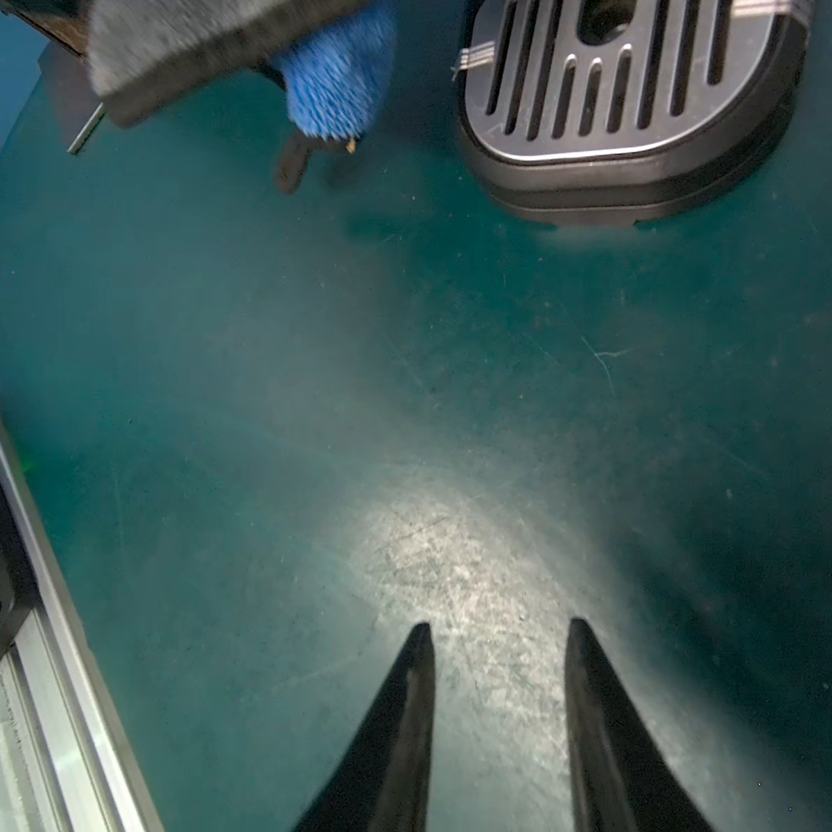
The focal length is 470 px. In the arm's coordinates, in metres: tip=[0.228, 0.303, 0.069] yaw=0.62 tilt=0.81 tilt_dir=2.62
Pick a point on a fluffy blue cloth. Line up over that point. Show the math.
Fluffy blue cloth: pixel (334, 67)
Where the gripper would land: (562, 622)
Offset right in the picture ~ -0.049 m
Offset up in the picture ~ 0.154 m
Picture right, in the arm's axes = (cos(yaw), sin(yaw)) = (cos(0.62), sin(0.62)) = (0.814, 0.581)
Picture up, in the arm's axes = (-sin(yaw), cos(yaw)) = (-0.581, 0.814)
Move = offset right * picture right + offset up * picture up = -0.049 * (0.814, 0.581) + 0.154 * (-0.581, 0.814) = (-0.129, 0.097) m
Target = tip + move = (0.228, 0.303) + (-0.129, 0.097) = (0.099, 0.400) m
Distance to move = sqrt((-0.129)**2 + 0.097**2) = 0.161 m
Lined up before moving (within 0.02 m)? 0.161 >= 0.02, so no
